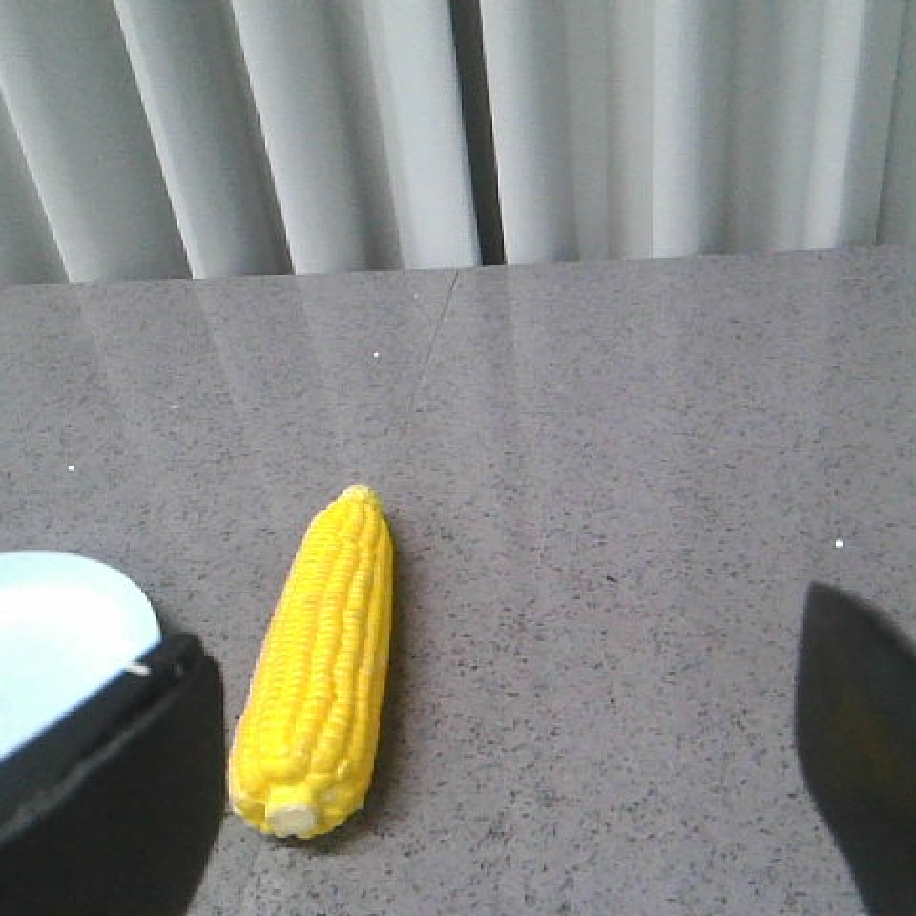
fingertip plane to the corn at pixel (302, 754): 0.157m
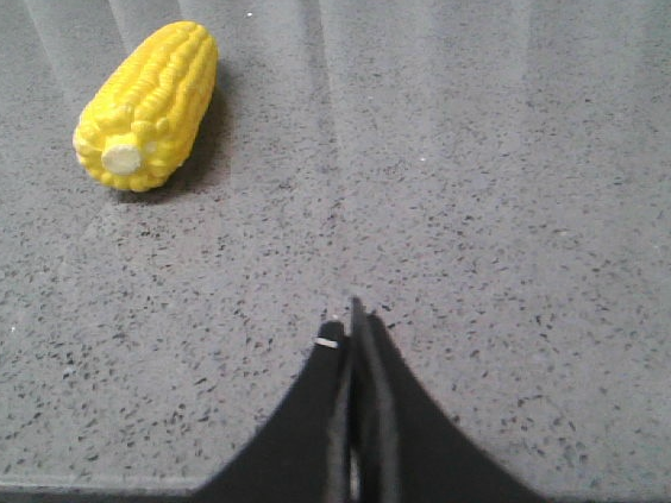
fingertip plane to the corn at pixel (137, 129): 0.147m
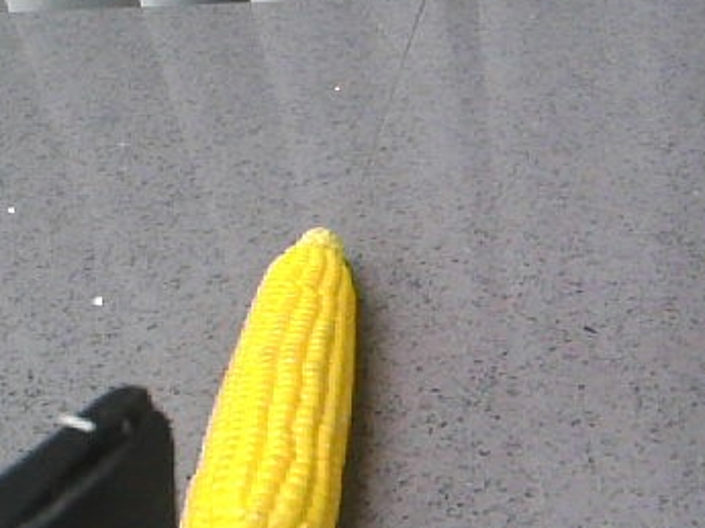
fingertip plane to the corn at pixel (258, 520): 0.156m
